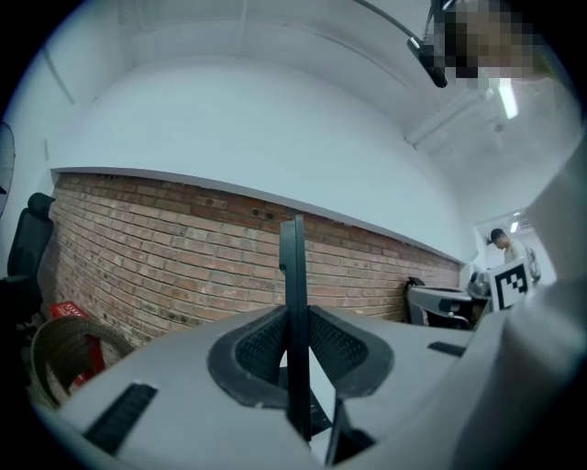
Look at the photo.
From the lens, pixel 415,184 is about 40.4 in away.
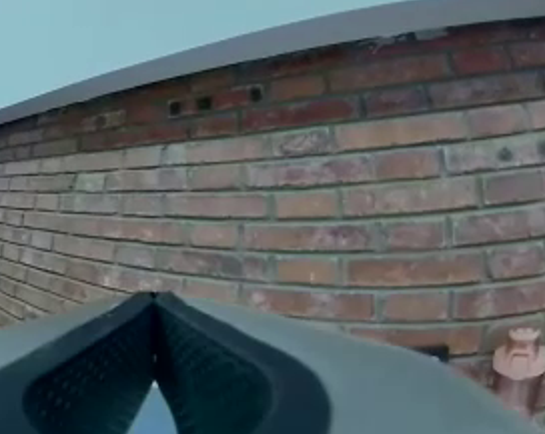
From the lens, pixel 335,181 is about 22.3 in away.
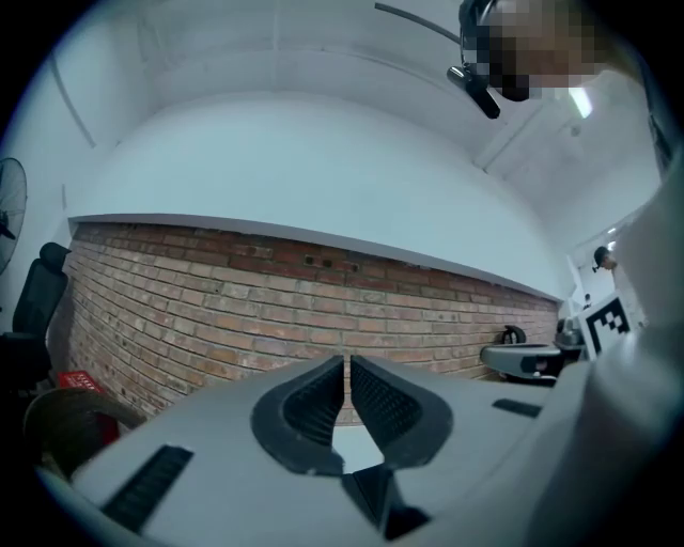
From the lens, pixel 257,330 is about 20.2 in away.
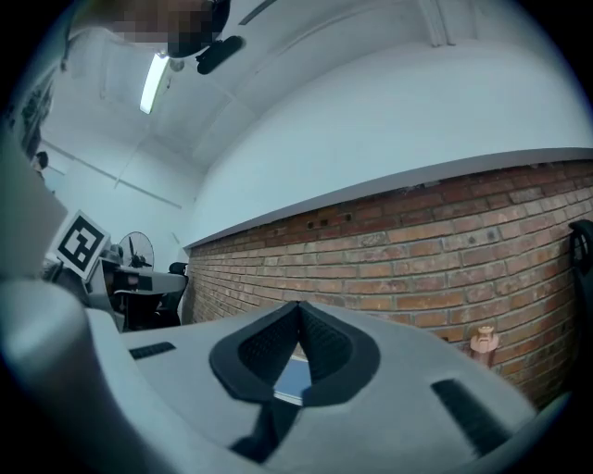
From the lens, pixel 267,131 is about 45.1 in away.
